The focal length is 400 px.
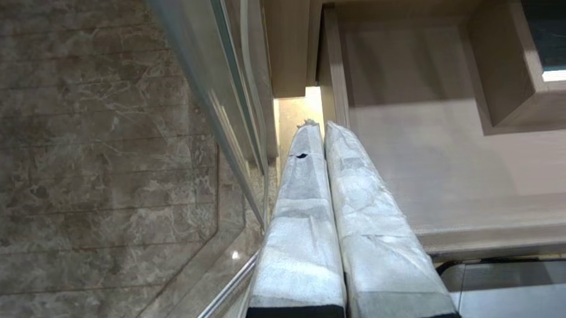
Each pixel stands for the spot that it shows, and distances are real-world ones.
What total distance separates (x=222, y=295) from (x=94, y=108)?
156mm

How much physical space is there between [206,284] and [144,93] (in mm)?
139

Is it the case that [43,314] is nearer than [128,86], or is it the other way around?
[43,314]

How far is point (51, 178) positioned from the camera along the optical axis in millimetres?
262

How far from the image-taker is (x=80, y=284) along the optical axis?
0.804 ft

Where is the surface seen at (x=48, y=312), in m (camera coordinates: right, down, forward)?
(-0.141, 0.093, 0.240)

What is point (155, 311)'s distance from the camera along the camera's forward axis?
0.795 ft

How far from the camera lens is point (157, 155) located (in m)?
0.270

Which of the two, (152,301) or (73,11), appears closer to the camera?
(152,301)

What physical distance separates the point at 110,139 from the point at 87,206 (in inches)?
1.85

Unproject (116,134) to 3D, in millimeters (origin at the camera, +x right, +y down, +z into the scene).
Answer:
(-115, -17, 274)

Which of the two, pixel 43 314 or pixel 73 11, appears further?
pixel 73 11

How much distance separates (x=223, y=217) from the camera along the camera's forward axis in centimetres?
26.0

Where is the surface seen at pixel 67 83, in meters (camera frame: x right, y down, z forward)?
(-0.154, -0.054, 0.282)

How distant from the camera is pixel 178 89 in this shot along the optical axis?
284 mm

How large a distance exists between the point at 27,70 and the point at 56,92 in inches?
1.10

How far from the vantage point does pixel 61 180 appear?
26.3 cm

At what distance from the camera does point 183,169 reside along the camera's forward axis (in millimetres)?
269

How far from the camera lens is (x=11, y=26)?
11.53 inches

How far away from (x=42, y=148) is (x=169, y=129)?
8.5cm

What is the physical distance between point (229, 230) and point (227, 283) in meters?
0.032
